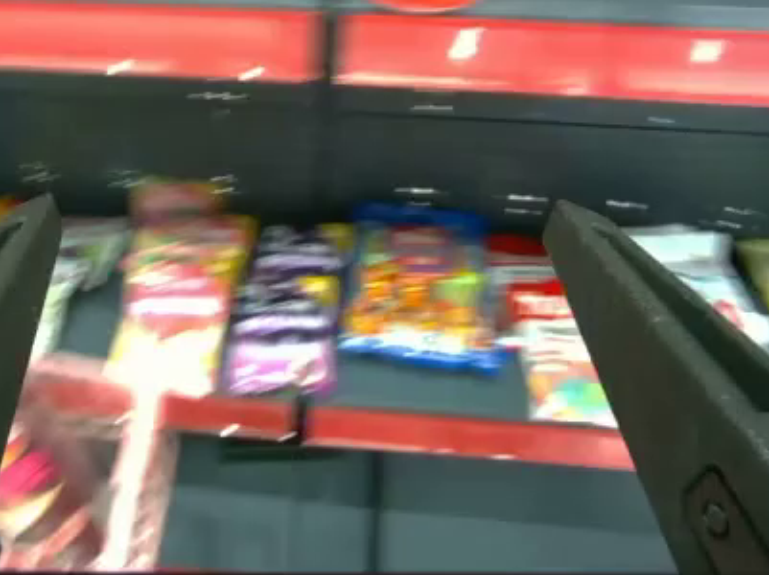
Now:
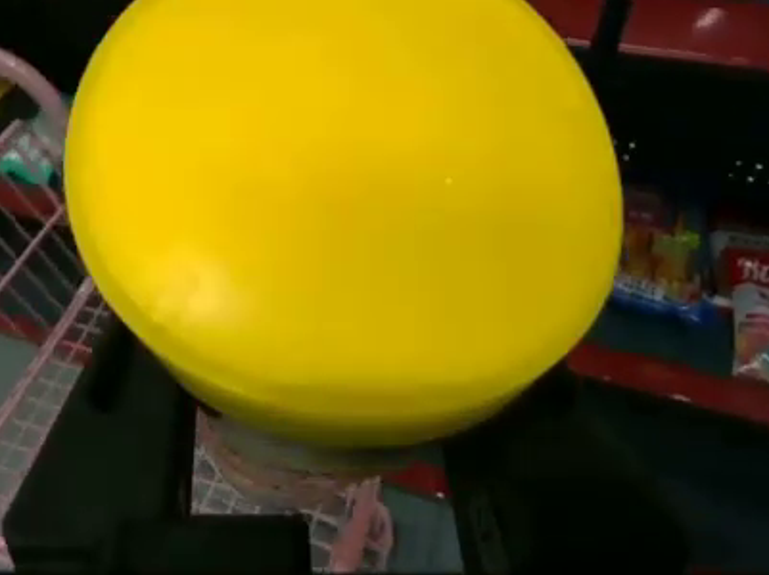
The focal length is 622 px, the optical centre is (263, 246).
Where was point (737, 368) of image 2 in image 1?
[535, 412]
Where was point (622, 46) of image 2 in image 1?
[337, 78]
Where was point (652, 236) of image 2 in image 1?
[432, 283]
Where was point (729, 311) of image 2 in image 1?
[515, 351]
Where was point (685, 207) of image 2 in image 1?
[464, 246]
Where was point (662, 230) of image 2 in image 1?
[443, 275]
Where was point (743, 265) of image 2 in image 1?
[518, 300]
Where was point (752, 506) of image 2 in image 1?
[574, 532]
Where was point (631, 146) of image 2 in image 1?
[400, 186]
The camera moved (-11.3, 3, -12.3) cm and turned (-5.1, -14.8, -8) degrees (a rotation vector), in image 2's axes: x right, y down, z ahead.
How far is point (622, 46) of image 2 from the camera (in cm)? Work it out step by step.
Match in image 1: (337, 78)
Lens distortion: small
With the camera's turn undone = (337, 78) rotated by (5.1, 14.8, 8) degrees = (544, 27)
Shift in x = 544 - 622 = -78 px
Pixels from centre = 544 - 263 = 281 px
Depth = (focal length × move right - pixels from centre × move ahead) / shift = (622 × (-11.3) - 281 × (-12.3)) / (-78) = (-7028.6 - (-3456.3)) / (-78) = -3572.3 / (-78) = 45.8 cm
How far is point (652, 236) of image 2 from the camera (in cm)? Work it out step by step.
Match in image 1: (432, 283)
Lens distortion: small
With the camera's turn undone = (432, 283) rotated by (5.1, 14.8, 8) degrees = (617, 266)
Shift in x = 617 - 652 = -35 px
Pixels from centre = 617 - 263 = 354 px
Depth = (focal length × move right - pixels from centre × move ahead) / shift = (622 × (-11.3) - 354 × (-12.3)) / (-35) = (-7028.6 - (-4354.2)) / (-35) = -2674.4 / (-35) = 76.4 cm
